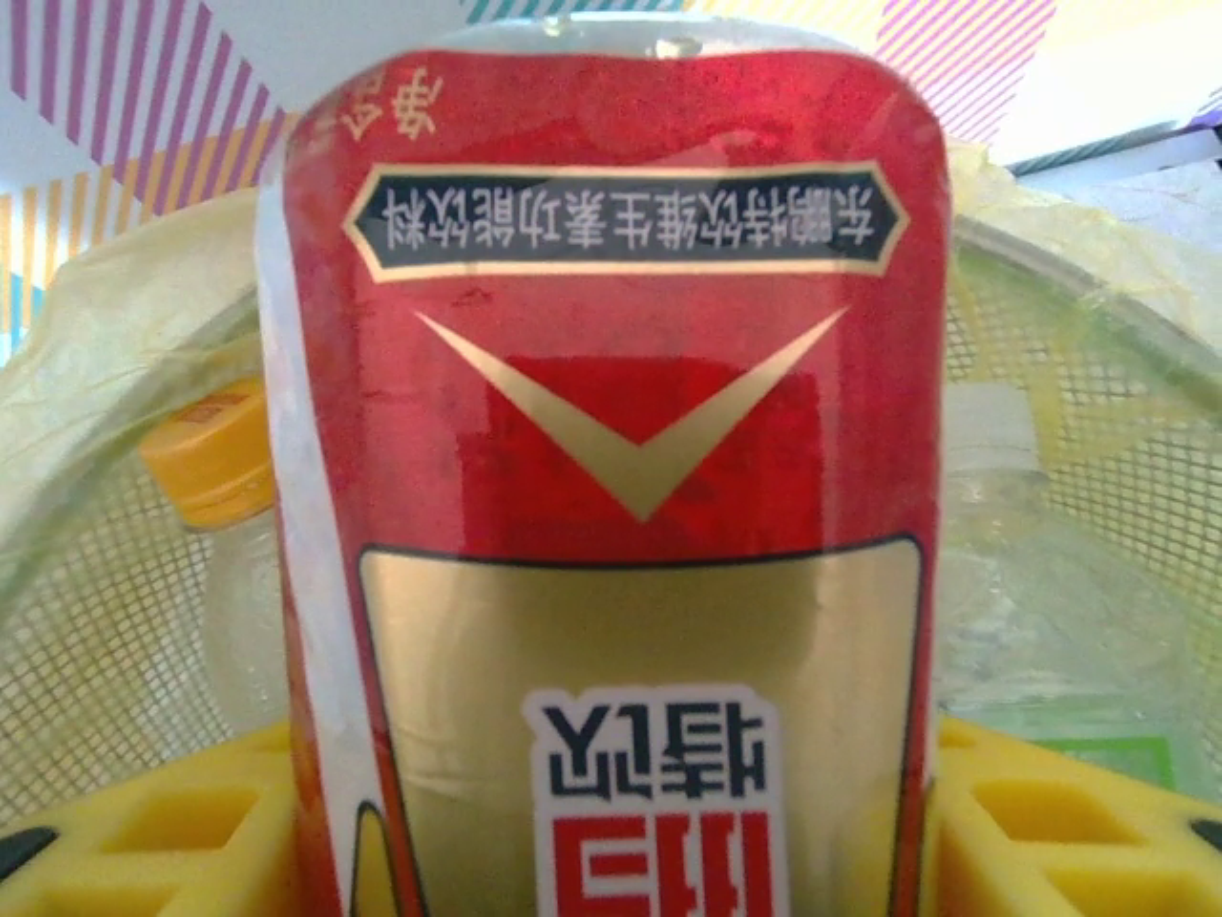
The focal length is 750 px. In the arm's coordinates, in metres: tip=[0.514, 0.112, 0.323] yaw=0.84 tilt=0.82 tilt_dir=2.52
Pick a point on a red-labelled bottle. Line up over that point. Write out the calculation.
Red-labelled bottle: at (611, 480)
Where the gripper would land: (614, 744)
Error right in the picture ≈ 0.005 m
Error up in the picture ≈ 0.020 m
Picture right, in the arm's axes = (cos(yaw), sin(yaw)) = (cos(0.84), sin(0.84)) = (0.667, 0.745)
Picture up, in the arm's axes = (-sin(yaw), cos(yaw)) = (-0.745, 0.667)
Move = error right × picture right + error up × picture up = 0.005 × (0.667, 0.745) + 0.020 × (-0.745, 0.667) = (-0.012, 0.017) m
New position = tip + move = (0.514, 0.112) + (-0.012, 0.017) = (0.502, 0.129) m
Length of the move = √((-0.012)² + 0.017²) = 0.021 m
Already lined up (within 0.02 m)? 0.021 ≥ 0.02, so no
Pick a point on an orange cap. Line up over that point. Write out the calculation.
Orange cap: at (207, 461)
Where the gripper would land: (614, 744)
Error right in the picture ≈ -0.078 m
Error up in the picture ≈ 0.050 m
Picture right, in the arm's axes = (cos(yaw), sin(yaw)) = (cos(0.84), sin(0.84)) = (0.667, 0.745)
Picture up, in the arm's axes = (-sin(yaw), cos(yaw)) = (-0.745, 0.667)
Move = error right × picture right + error up × picture up = -0.078 × (0.667, 0.745) + 0.050 × (-0.745, 0.667) = (-0.089, -0.025) m
New position = tip + move = (0.514, 0.112) + (-0.089, -0.025) = (0.425, 0.087) m
Length of the move = √((-0.089)² + (-0.025)²) = 0.092 m
Already lined up (within 0.02 m)? 0.092 ≥ 0.02, so no
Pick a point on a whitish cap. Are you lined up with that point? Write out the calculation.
Whitish cap: at (993, 440)
Where the gripper would land: (614, 744)
Error right in the picture ≈ 0.070 m
Error up in the picture ≈ 0.055 m
Picture right, in the arm's axes = (cos(yaw), sin(yaw)) = (cos(0.84), sin(0.84)) = (0.667, 0.745)
Picture up, in the arm's axes = (-sin(yaw), cos(yaw)) = (-0.745, 0.667)
Move = error right × picture right + error up × picture up = 0.070 × (0.667, 0.745) + 0.055 × (-0.745, 0.667) = (0.006, 0.089) m
New position = tip + move = (0.514, 0.112) + (0.006, 0.089) = (0.520, 0.201) m
Length of the move = √(0.006² + 0.089²) = 0.089 m
Lined up (within 0.02 m)? 0.089 ≥ 0.02, so no
